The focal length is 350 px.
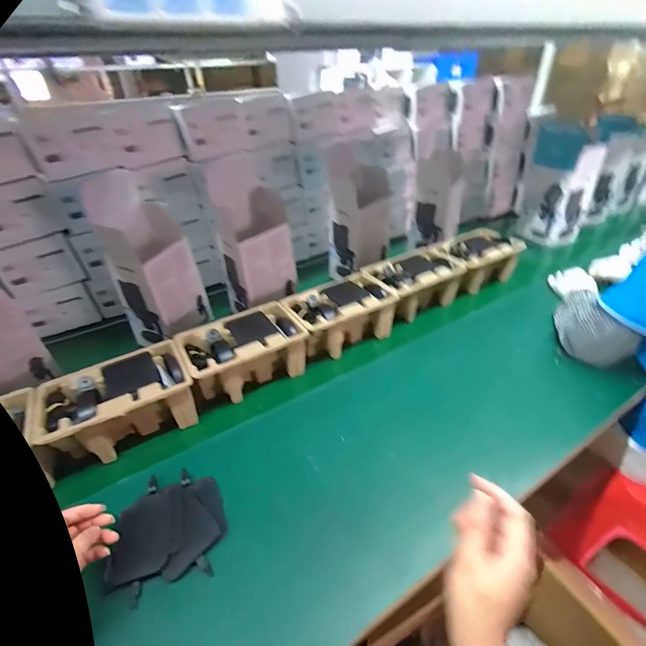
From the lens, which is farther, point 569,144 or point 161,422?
point 569,144

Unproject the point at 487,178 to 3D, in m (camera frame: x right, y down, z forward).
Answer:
(0.610, -0.536, 1.302)

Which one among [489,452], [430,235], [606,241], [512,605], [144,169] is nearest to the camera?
[512,605]

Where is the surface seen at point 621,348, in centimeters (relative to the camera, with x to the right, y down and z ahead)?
(54.7, 4.7, 64.4)

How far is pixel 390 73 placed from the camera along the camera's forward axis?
1.755 meters

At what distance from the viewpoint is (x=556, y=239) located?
44.88 inches

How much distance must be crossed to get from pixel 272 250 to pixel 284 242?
0.032 metres

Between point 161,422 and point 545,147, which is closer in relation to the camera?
point 161,422

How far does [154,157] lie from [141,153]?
28mm

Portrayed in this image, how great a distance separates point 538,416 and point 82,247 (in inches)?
41.74

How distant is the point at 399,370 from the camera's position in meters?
0.734

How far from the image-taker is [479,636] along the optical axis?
10.78 inches

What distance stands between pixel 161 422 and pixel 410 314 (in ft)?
1.888

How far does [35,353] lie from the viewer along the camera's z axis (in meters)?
0.681

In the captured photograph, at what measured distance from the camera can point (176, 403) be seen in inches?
23.48

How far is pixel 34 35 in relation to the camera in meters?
0.626

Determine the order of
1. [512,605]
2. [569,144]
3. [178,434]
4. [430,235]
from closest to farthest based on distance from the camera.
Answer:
[512,605] < [178,434] < [430,235] < [569,144]

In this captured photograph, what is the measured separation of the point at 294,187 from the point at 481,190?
777mm

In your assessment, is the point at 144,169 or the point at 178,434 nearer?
the point at 178,434

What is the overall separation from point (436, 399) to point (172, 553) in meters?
0.531

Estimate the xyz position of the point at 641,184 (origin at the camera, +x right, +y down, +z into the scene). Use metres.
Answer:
(1.232, -0.536, 1.359)

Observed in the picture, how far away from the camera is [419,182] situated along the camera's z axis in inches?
39.54

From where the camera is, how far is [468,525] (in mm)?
314
